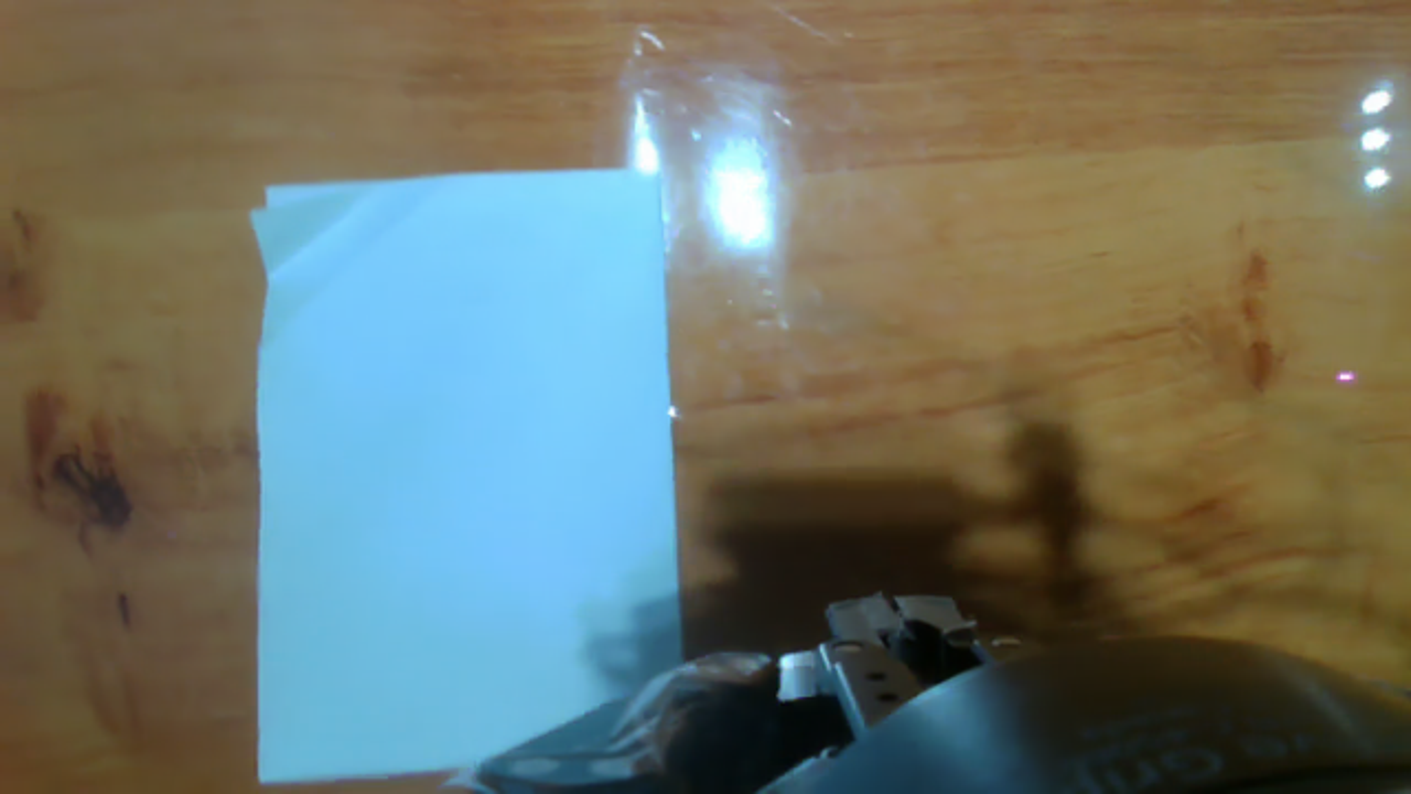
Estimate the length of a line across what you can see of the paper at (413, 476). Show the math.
Real span ≈ 15.4 cm
Edge pixels: (264, 483), (671, 466)
Apparent span = √((671 - 264)² + (483 - 466)²) = 407 px
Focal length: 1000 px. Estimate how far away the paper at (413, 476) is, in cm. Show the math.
Distance = focal length · real span / apparent span = 1000 · 15.4 / 407 = 37.8 cm
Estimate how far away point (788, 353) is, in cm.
37.9
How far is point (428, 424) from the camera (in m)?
0.38
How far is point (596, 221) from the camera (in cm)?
37.4
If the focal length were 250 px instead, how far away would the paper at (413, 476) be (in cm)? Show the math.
Distance = focal length · real span / apparent span = 250 · 15.4 / 407 = 9.5 cm
